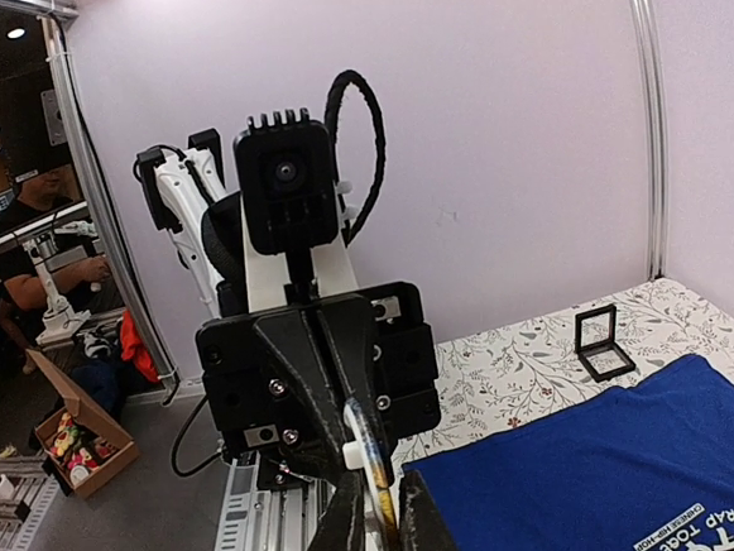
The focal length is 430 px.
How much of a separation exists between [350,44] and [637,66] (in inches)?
21.24

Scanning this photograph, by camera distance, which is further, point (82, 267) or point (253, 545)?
point (82, 267)

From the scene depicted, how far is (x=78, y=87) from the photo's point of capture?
0.57 m

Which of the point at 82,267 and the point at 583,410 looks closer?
the point at 583,410

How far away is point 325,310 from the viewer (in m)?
0.16

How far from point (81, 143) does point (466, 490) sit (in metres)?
0.77

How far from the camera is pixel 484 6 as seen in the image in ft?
1.93

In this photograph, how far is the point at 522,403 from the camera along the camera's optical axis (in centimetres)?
55.2

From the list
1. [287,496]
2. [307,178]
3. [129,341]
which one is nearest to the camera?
[307,178]

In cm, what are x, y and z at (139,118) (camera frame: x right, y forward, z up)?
(-37.3, 60.5, 25.4)

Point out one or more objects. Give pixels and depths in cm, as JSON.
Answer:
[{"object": "black open frame box", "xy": [603, 345], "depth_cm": 60.7}]

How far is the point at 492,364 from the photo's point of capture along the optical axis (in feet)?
2.13

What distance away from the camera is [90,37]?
540 mm

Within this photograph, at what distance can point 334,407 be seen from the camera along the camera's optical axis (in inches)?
4.57

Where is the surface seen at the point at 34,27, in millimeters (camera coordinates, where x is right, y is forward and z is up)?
(-575, 499, 421)

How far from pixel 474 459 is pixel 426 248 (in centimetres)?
37.3

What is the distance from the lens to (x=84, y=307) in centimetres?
118.7

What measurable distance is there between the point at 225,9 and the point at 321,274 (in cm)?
58.3
